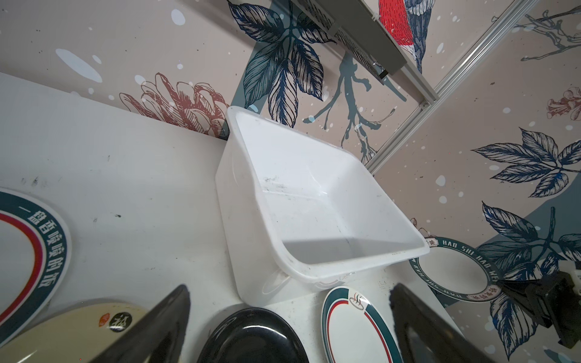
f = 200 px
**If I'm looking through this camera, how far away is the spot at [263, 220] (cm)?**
22.2

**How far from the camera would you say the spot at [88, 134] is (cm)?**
34.4

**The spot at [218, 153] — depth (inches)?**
19.9

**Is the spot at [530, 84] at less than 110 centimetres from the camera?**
yes

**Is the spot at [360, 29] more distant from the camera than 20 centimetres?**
yes

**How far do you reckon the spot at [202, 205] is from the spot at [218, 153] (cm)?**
16.9

